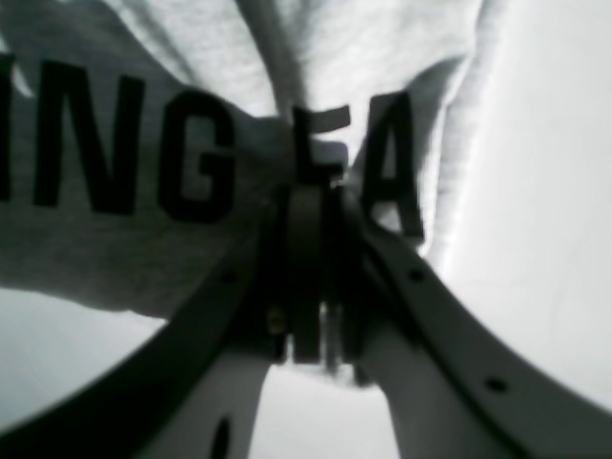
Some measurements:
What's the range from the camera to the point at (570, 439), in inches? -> 1.9
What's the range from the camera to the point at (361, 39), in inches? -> 4.6
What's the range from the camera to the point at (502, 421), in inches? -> 2.0
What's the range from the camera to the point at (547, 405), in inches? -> 2.1
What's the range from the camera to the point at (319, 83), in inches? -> 4.5
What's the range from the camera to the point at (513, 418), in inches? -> 2.0
